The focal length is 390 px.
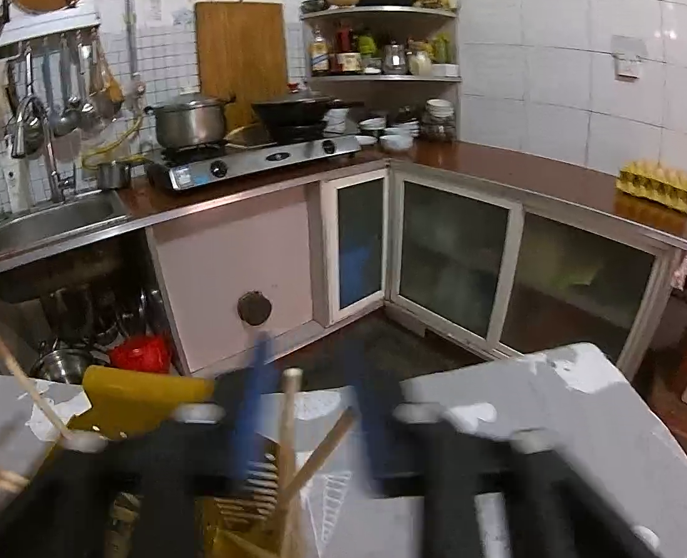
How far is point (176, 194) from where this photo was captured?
1.049 metres

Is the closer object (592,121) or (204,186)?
(204,186)

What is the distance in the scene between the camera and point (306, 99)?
1243 mm

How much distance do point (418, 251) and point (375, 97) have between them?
3.105ft

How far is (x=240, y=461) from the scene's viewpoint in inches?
2.73

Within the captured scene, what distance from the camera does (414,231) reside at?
1487 millimetres

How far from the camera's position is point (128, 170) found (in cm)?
118.9

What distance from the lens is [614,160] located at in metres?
1.217

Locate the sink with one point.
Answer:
[57,226]

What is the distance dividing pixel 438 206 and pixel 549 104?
2.324 ft

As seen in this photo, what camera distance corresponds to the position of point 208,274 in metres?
1.137

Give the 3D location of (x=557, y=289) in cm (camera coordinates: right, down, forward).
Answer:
(69.2, 5.0, 110.9)

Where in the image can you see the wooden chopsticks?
(289, 449)

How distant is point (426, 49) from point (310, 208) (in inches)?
39.41

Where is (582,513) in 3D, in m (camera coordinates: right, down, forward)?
(0.047, 0.046, 0.054)

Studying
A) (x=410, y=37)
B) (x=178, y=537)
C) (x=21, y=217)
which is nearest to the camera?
(x=178, y=537)

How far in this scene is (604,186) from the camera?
109.6 cm

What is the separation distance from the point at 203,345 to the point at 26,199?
0.855m

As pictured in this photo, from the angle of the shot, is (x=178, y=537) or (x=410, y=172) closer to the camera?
(x=178, y=537)
